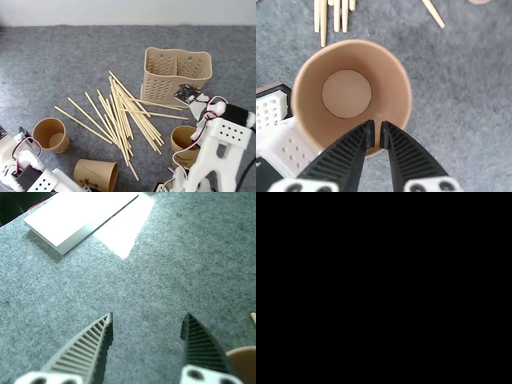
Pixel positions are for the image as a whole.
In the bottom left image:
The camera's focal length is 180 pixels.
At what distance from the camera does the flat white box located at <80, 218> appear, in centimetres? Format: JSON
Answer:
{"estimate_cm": 29.2}
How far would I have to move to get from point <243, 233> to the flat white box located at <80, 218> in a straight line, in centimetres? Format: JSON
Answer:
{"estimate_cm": 25.0}
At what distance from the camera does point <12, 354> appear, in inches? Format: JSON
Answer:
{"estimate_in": 8.5}
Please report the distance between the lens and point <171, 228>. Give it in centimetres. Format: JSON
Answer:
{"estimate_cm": 28.7}
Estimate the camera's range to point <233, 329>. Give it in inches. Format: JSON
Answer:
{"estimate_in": 8.0}
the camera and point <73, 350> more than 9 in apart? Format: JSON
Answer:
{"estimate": false}
